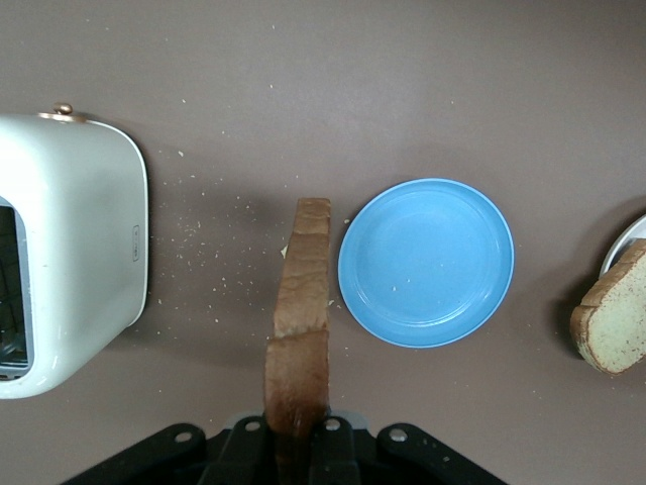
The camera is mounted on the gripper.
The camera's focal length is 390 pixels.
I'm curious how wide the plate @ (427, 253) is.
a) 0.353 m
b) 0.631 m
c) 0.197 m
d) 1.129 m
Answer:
c
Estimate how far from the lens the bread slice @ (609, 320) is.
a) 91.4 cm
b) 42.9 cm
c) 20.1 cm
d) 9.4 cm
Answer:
b
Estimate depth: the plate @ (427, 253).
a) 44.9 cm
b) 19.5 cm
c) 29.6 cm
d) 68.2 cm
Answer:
a
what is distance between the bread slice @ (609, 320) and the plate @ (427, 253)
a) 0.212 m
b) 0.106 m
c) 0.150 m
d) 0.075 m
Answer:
a
